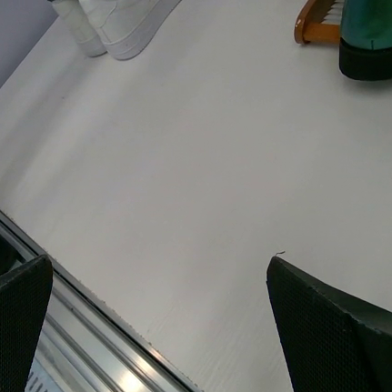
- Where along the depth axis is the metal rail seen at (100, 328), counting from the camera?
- about 417 mm
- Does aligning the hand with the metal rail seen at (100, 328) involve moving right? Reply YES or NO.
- NO
